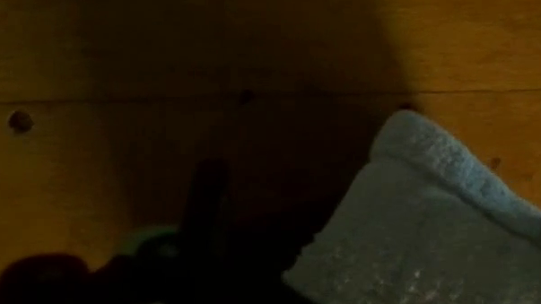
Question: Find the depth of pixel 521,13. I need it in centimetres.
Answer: 28.2 cm

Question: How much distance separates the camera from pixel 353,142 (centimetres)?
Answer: 28.3 cm

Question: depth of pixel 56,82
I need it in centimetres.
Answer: 25.9 cm

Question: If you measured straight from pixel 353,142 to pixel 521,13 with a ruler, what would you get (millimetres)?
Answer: 93 mm

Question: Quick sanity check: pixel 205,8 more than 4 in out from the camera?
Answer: yes

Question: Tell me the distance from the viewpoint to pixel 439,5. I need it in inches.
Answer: 10.9 in

